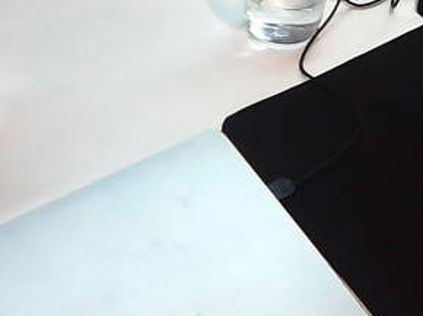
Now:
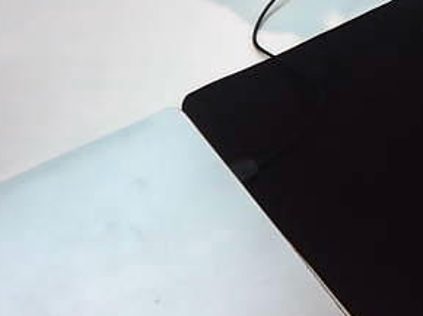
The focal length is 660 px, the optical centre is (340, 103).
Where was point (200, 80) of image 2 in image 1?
[240, 103]
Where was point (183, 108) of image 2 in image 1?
[222, 130]
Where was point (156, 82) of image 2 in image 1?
[197, 105]
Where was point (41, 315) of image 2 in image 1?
out of view
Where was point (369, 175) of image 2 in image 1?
[402, 195]
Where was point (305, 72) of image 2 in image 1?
[339, 94]
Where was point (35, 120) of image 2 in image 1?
[84, 142]
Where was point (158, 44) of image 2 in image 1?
[199, 69]
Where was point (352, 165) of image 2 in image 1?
[385, 185]
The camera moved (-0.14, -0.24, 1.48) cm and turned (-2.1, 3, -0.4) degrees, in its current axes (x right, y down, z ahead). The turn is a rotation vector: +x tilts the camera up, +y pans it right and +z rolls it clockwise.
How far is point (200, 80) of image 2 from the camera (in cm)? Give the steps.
In image 1: (240, 103)
Lens distortion: small
With the camera's turn undone = (240, 103) rotated by (2.1, -3, 0.4) degrees = (204, 78)
Shift in x = 204 - 200 = 4 px, too small to triangulate
Depth ~ 51.0 cm
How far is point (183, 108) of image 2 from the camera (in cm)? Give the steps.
In image 1: (222, 130)
Lens distortion: small
With the camera's turn undone = (222, 130) rotated by (2.1, -3, 0.4) degrees = (186, 105)
Shift in x = 186 - 183 = 3 px, too small to triangulate
Depth ~ 48.5 cm
